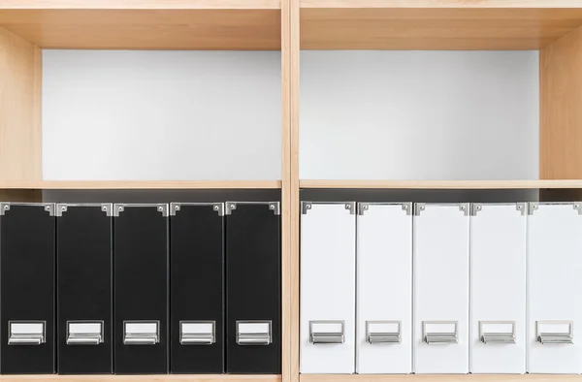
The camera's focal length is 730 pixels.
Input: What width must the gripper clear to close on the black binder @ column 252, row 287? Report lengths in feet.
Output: ~0.3 ft
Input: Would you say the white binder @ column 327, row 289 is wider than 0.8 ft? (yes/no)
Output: No
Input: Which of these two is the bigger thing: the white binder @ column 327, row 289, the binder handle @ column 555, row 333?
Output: The white binder
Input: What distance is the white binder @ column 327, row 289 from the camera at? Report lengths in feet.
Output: ~4.3 ft
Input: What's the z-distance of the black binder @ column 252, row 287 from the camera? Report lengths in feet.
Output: ~4.3 ft
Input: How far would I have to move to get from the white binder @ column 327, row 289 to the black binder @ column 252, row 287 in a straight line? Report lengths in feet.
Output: ~0.4 ft
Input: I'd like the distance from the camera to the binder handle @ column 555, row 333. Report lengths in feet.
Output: ~4.4 ft
